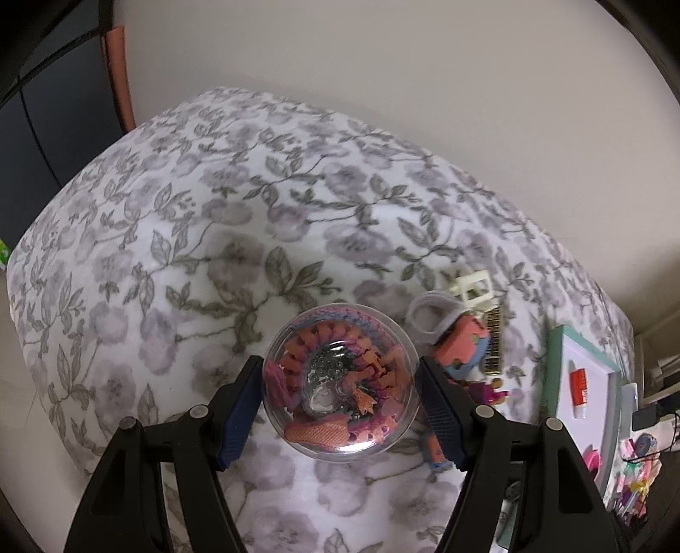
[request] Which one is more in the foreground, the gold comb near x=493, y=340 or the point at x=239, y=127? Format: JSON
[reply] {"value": "gold comb near x=493, y=340"}
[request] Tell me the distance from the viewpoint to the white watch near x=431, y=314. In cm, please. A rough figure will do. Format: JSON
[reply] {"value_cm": 26}
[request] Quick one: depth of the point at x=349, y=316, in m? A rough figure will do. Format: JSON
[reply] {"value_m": 0.11}
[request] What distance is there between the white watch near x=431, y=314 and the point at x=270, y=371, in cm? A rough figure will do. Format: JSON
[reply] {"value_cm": 20}
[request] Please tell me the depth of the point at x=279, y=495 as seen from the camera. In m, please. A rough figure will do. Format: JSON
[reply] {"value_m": 0.16}
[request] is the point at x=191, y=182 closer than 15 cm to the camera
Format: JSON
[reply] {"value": false}
